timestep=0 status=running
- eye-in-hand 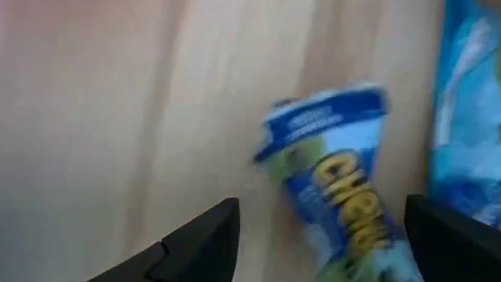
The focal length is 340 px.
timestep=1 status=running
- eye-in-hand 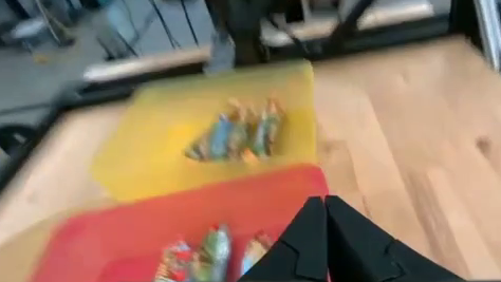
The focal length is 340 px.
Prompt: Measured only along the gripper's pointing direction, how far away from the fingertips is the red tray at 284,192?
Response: About 0.194 meters.

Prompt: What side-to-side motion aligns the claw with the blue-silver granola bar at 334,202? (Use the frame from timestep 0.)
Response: 0.003 meters right.

